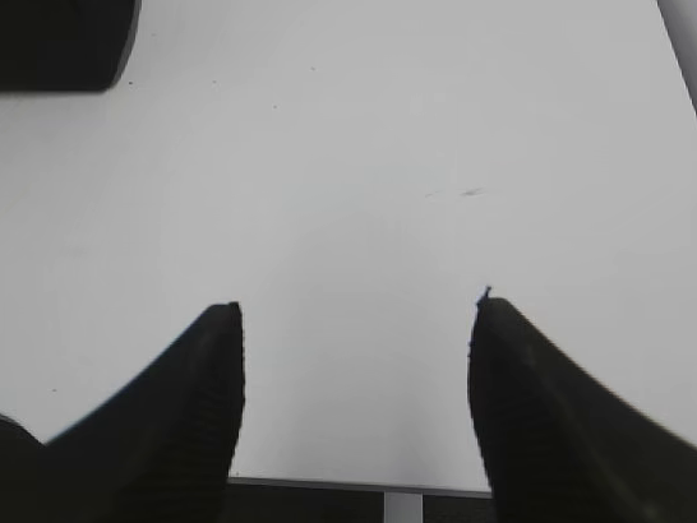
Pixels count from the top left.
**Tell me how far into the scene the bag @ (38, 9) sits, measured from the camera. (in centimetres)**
About 35.7 centimetres.

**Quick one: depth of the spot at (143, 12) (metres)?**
About 0.444 metres.

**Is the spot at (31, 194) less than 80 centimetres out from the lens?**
Yep.

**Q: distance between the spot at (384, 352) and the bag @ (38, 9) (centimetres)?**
About 27.5 centimetres.

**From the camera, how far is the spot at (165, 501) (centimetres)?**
About 7.7 centimetres.

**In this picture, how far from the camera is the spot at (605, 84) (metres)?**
About 0.439 metres.

